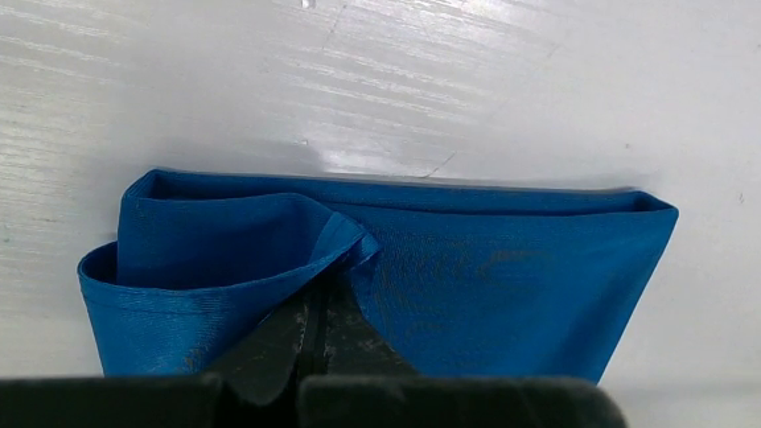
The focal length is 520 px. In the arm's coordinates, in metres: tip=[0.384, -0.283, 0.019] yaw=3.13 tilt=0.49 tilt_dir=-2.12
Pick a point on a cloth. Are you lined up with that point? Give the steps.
Cloth: at (480, 282)
Going straight down, the gripper lands at: (320, 274)
Offset right in the image ~ 0.053 m
Offset up in the image ~ -0.011 m
Image right, in the arm's axes = (cos(yaw), sin(yaw)) = (cos(3.13), sin(3.13)) = (-1.000, 0.012)
Image up, in the arm's axes = (-sin(yaw), cos(yaw)) = (-0.012, -1.000)
Move = offset right * image right + offset up * image up = 0.053 * (-1.000, 0.012) + (-0.011) * (-0.012, -1.000) = (-0.053, 0.012) m
New position = tip + move = (0.384, -0.283) + (-0.053, 0.012) = (0.331, -0.271) m
Distance to move = sqrt((-0.053)**2 + 0.012**2) = 0.054 m
Lined up (within 0.02 m)? 0.054 >= 0.02, so no
